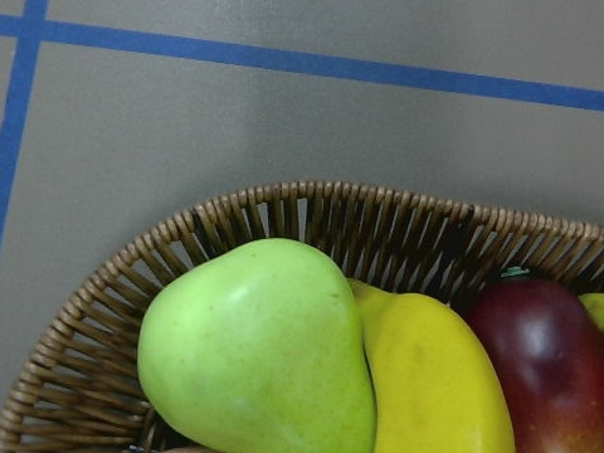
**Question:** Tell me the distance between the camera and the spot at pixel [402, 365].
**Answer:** 16.5 centimetres

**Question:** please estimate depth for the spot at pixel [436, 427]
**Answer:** 15.0 centimetres

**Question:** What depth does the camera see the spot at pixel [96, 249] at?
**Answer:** 24.0 centimetres

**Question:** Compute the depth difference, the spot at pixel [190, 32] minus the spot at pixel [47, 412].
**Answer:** 6.0 centimetres

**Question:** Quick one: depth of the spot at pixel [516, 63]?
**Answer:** 27.5 centimetres

